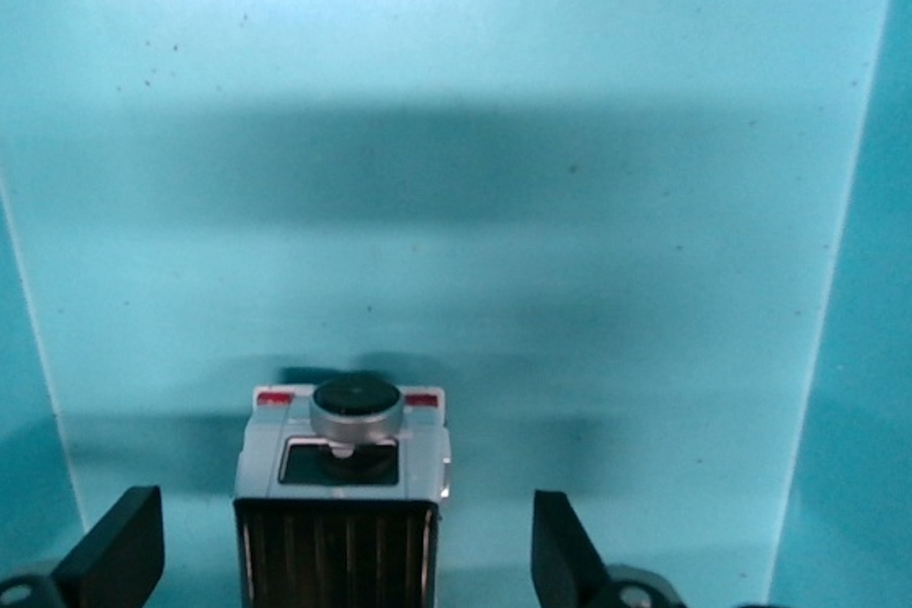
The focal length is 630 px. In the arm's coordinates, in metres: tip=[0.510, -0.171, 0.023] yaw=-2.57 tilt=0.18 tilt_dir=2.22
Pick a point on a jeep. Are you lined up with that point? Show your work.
Jeep: at (341, 537)
Where the gripper would land: (353, 507)
Offset right in the image: about -0.001 m
Offset up in the image: about 0.011 m (measured in the arm's xy plane; from this camera angle, the point appears below the landing spot)
Image right, in the arm's axes = (cos(yaw), sin(yaw)) = (cos(-2.57), sin(-2.57)) = (-0.841, -0.541)
Image up, in the arm's axes = (-sin(yaw), cos(yaw)) = (0.541, -0.841)
Move = offset right * image right + offset up * image up = -0.001 * (-0.841, -0.541) + 0.011 * (0.541, -0.841) = (0.007, -0.009) m
Goal = tip + move = (0.510, -0.171) + (0.007, -0.009) = (0.517, -0.180) m
Distance to move = sqrt(0.007^2 + (-0.009)^2) = 0.011 m
Lined up (within 0.02 m)? 0.011 < 0.02, so yes
